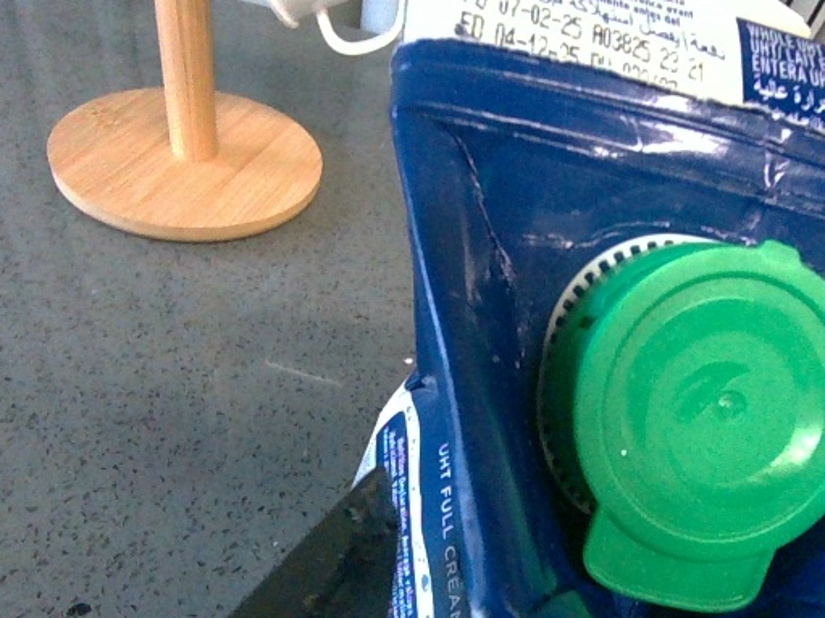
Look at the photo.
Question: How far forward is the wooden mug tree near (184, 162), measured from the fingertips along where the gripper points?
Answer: Roughly 250 millimeters.

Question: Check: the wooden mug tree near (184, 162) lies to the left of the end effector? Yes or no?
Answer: yes

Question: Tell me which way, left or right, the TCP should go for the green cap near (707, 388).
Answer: I'm going with right.

